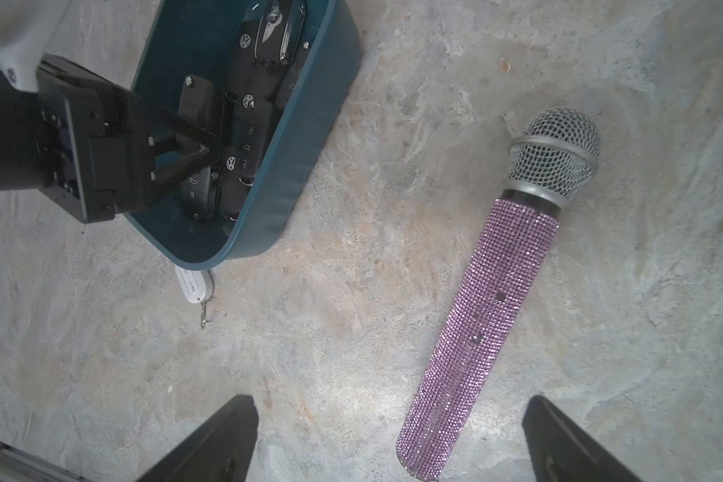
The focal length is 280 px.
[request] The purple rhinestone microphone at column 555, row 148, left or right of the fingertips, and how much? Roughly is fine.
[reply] Best guess: 9 cm right.
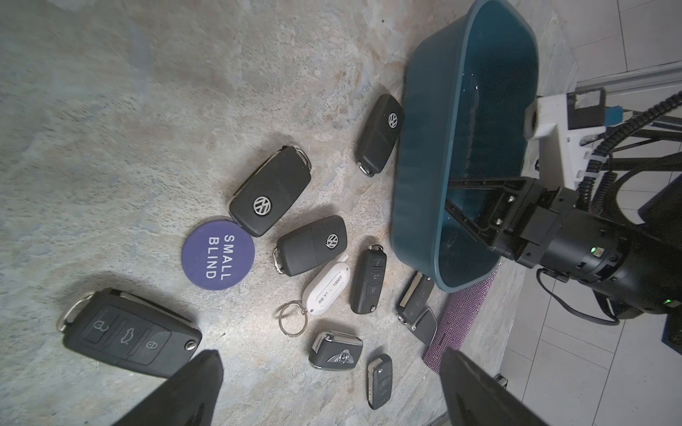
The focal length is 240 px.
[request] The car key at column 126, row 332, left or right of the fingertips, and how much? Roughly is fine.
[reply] Best guess: 11 cm left.
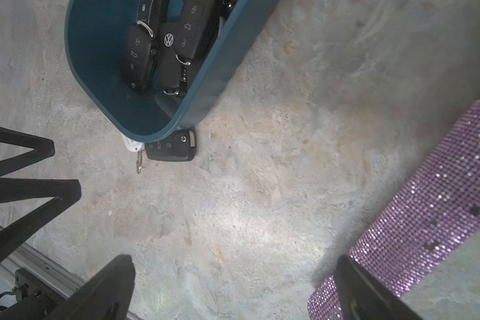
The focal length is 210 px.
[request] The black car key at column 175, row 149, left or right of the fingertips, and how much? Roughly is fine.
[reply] Best guess: 7 cm left.
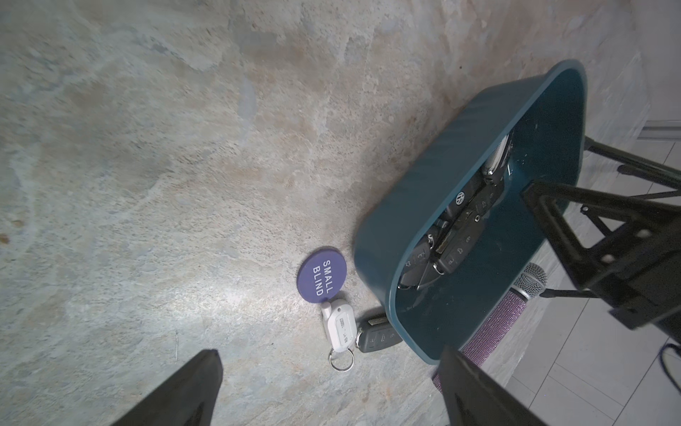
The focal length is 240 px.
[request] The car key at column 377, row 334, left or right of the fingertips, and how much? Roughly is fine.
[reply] Best guess: 5 cm right.
